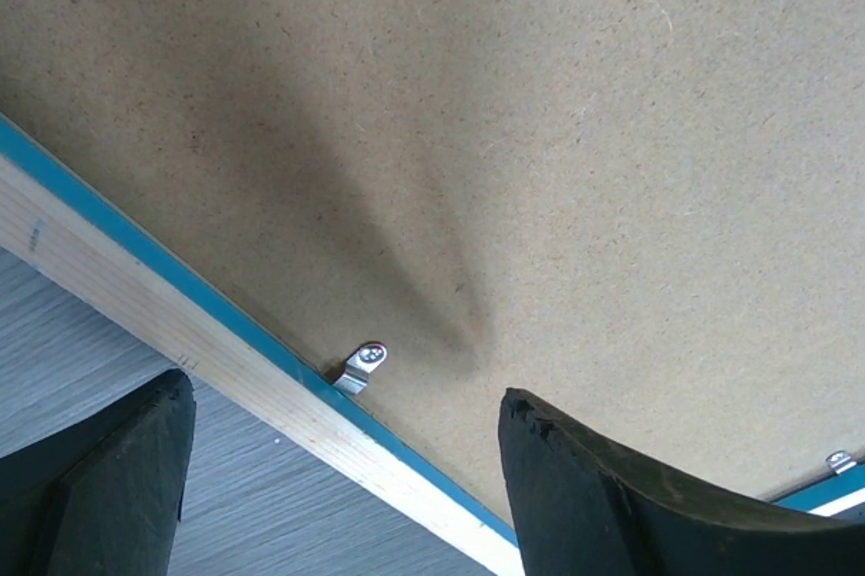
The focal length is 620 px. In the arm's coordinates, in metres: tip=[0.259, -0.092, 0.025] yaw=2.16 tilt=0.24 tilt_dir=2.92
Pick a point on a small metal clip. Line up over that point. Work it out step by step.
Small metal clip: pixel (367, 357)
Going straight down, the gripper lands at: (342, 371)
Error right in the picture: about 0.007 m
Error up in the picture: about 0.001 m
Picture right, in the arm's axes = (cos(yaw), sin(yaw)) = (cos(2.16), sin(2.16)) = (-0.556, 0.831)
Picture up, in the arm's axes = (-sin(yaw), cos(yaw)) = (-0.831, -0.556)
Move = error right * picture right + error up * picture up = 0.007 * (-0.556, 0.831) + 0.001 * (-0.831, -0.556) = (-0.005, 0.005) m
Goal = tip + move = (0.259, -0.092) + (-0.005, 0.005) = (0.254, -0.087) m
Length of the move = sqrt((-0.005)^2 + 0.005^2) = 0.007 m
Lined up already (within 0.02 m)? 0.007 < 0.02, so yes
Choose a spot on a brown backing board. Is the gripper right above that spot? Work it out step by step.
Brown backing board: pixel (593, 187)
Going straight down, the gripper lands at: (342, 371)
Error right in the picture: about 0.056 m
Error up in the picture: about 0.047 m
Picture right, in the arm's axes = (cos(yaw), sin(yaw)) = (cos(2.16), sin(2.16)) = (-0.556, 0.831)
Picture up, in the arm's axes = (-sin(yaw), cos(yaw)) = (-0.831, -0.556)
Move = error right * picture right + error up * picture up = 0.056 * (-0.556, 0.831) + 0.047 * (-0.831, -0.556) = (-0.070, 0.020) m
Goal = tip + move = (0.259, -0.092) + (-0.070, 0.020) = (0.189, -0.072) m
Length of the move = sqrt((-0.070)^2 + 0.020^2) = 0.073 m
Lined up (within 0.02 m)? 0.073 >= 0.02, so no
